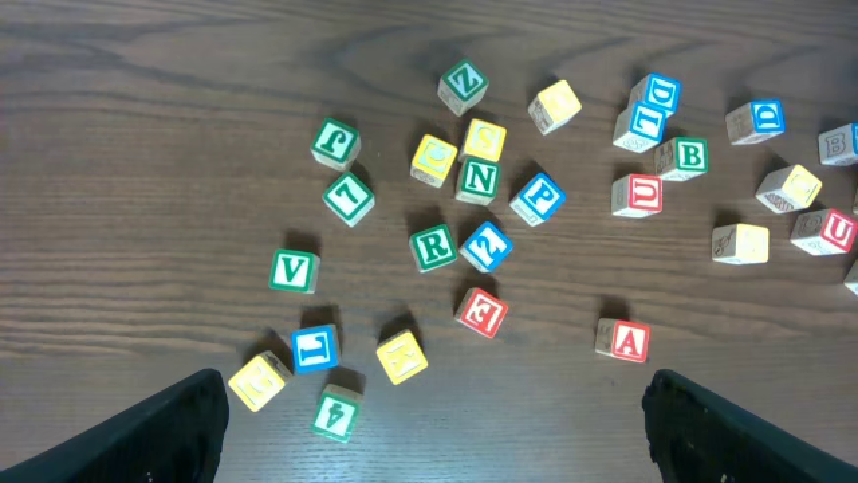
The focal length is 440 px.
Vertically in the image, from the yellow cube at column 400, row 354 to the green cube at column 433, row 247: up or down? up
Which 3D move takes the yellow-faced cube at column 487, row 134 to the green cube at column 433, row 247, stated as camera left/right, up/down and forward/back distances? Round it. 4 centimeters to the left, 9 centimeters down, 2 centimeters back
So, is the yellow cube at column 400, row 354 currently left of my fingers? yes
